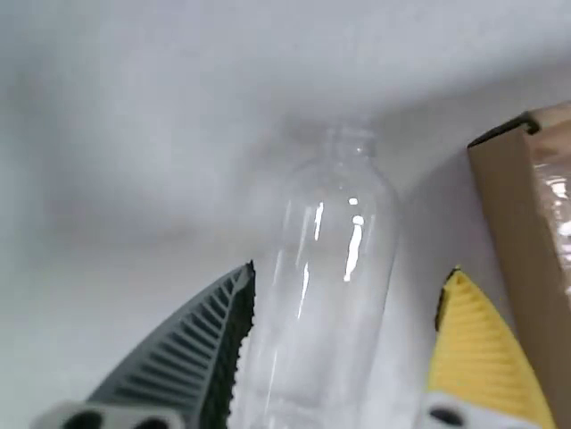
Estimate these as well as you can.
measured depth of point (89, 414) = 3 inches.
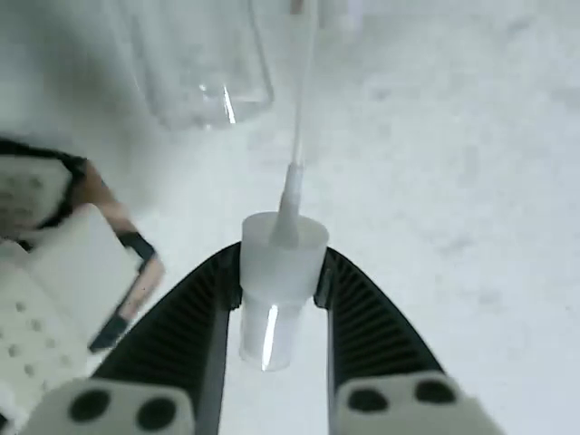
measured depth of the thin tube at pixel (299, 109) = 7 inches.
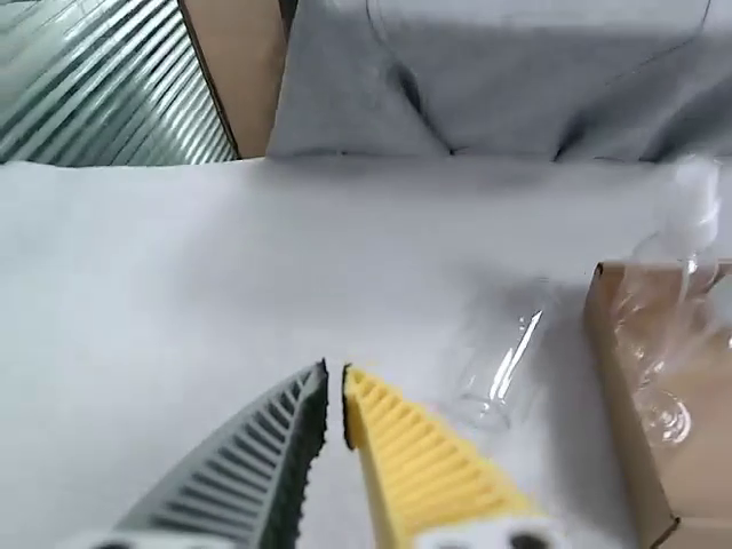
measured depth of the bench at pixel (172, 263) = 17 inches.
